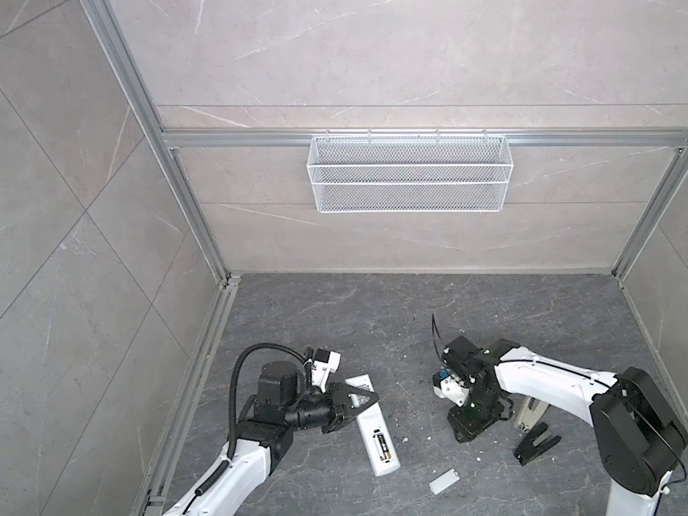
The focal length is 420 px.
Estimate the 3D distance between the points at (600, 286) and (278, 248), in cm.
93.7
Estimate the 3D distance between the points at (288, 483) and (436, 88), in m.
0.87
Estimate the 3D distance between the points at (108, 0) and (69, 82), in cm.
18.5
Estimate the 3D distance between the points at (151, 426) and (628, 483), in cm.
94.7
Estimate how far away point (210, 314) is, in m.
1.20
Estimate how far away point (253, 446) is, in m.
0.59
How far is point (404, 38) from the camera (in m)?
0.80
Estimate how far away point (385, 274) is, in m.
1.23
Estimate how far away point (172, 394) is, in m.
1.03
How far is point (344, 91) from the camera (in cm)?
87.0
